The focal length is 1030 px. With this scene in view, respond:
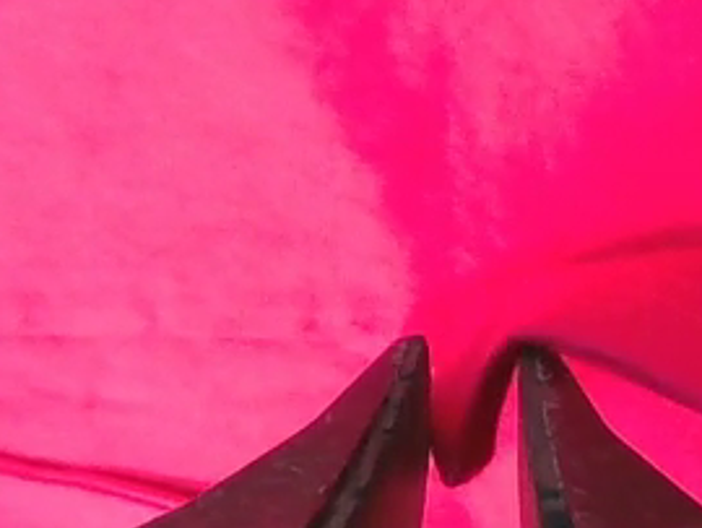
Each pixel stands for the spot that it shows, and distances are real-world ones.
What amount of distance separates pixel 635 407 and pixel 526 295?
2.8 cm

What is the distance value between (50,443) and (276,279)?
0.09 meters

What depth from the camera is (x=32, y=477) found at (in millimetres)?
260

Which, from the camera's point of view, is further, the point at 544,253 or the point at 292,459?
the point at 544,253

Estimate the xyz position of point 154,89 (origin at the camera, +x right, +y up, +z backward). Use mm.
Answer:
(-37, 33, -202)

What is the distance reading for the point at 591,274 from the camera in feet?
0.54

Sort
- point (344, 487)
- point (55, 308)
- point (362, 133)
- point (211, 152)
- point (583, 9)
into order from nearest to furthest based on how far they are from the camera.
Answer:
point (344, 487) < point (583, 9) < point (362, 133) < point (211, 152) < point (55, 308)

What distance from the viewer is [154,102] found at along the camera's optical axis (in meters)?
0.20

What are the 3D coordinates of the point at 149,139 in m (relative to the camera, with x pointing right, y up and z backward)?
(-0.039, 0.024, -0.207)

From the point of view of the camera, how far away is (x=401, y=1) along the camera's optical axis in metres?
0.17

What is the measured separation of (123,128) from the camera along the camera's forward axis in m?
0.21

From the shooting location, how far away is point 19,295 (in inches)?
9.46

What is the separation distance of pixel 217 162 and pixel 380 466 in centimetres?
11.3

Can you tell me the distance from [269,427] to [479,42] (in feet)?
0.32

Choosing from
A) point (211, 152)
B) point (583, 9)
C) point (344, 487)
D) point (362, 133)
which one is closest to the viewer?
point (344, 487)

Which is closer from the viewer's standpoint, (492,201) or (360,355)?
(492,201)

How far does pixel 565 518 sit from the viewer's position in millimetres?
82

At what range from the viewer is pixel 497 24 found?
0.16 m

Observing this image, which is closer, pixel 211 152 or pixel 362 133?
pixel 362 133

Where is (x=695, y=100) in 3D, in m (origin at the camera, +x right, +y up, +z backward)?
(0.052, 0.025, -0.147)

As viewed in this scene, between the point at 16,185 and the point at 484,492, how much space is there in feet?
0.39

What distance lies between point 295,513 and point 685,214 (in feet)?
0.31

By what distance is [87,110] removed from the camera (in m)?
0.21
